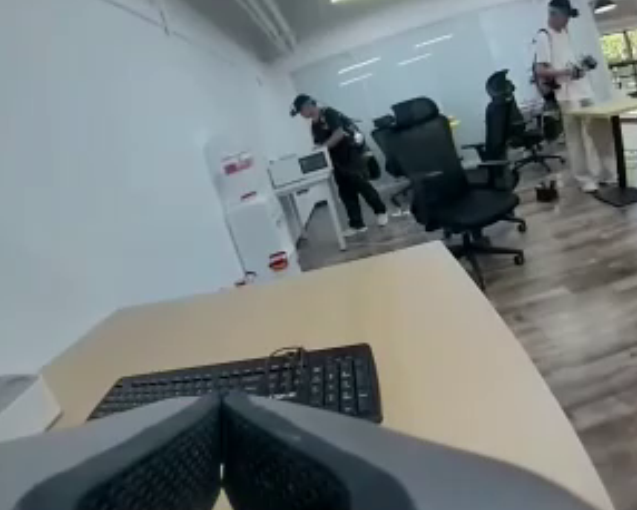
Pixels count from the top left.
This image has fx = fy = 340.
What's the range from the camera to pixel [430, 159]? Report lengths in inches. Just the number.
84.2
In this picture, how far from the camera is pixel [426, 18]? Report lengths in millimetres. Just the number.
4245
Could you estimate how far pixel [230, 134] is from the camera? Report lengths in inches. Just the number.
75.4
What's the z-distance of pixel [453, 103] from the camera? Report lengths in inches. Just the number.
182.0
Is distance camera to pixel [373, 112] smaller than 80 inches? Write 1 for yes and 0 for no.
0
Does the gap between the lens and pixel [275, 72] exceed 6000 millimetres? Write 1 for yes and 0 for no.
0
